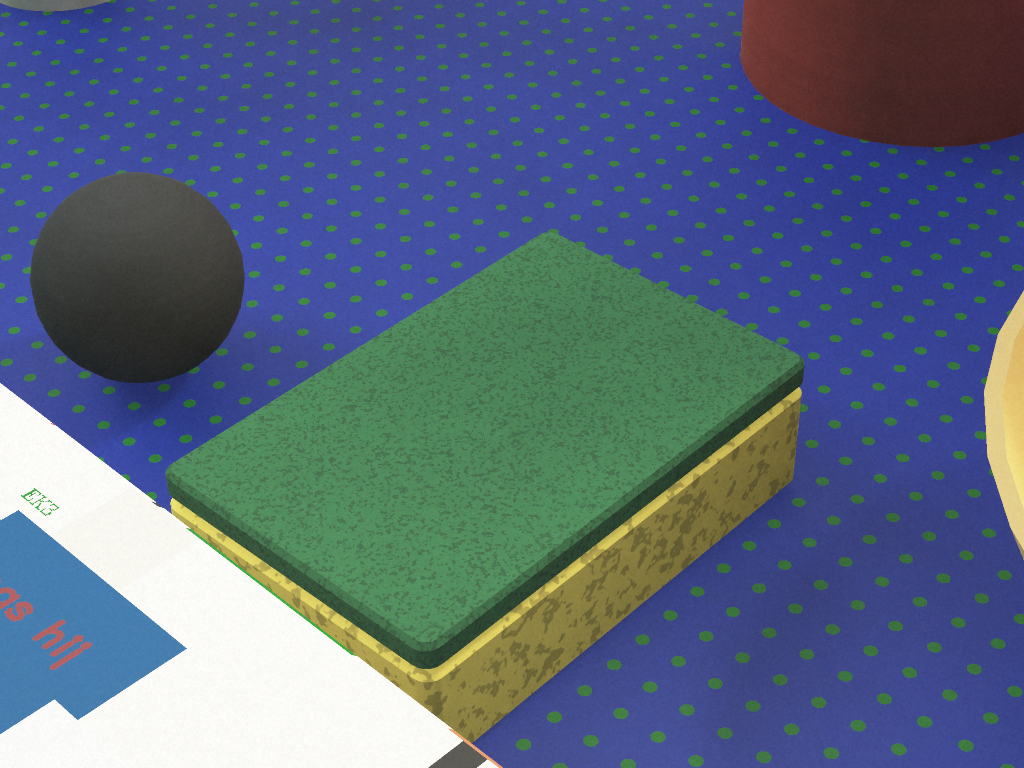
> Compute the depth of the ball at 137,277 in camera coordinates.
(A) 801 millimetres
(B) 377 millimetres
B
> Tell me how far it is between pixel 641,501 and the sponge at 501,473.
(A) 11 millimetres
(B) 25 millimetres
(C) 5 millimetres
B
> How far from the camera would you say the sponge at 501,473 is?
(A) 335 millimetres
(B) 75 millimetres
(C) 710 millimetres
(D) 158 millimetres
A
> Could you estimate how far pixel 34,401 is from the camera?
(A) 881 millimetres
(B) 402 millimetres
B
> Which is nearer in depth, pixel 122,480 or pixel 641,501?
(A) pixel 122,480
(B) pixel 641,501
A
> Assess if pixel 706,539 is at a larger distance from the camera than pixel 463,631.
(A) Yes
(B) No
A
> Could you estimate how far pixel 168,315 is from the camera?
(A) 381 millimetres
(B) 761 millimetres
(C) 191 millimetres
A
